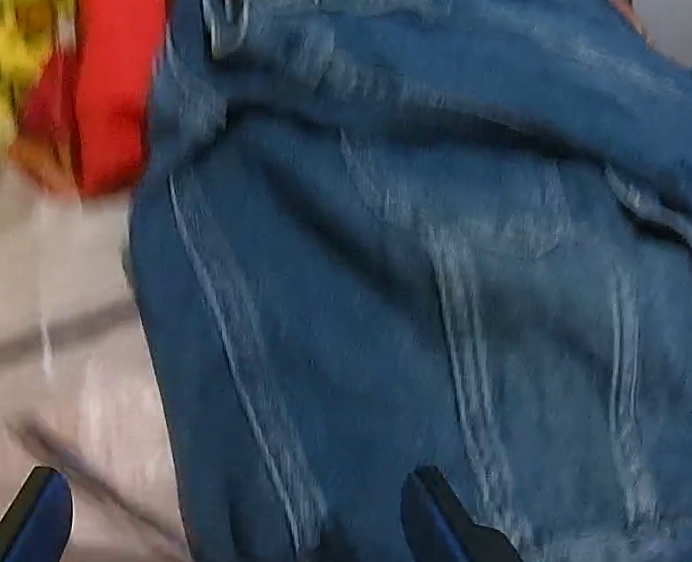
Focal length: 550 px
### Distance of the red garment at (115, 19) from the lens?
22.2 cm

### Estimate the camera's range to the blue denim jacket at (457, 259).
19.5 cm

### From where this photo was taken, how far away is pixel (307, 369)?
16.5 cm

### Can you estimate how far pixel (594, 550) is from the blue denim jacket at (457, 259)?
11.2 cm

### Determine whether pixel (594, 550) is located at a distance greater than 36 cm from the camera. Return a boolean.
false

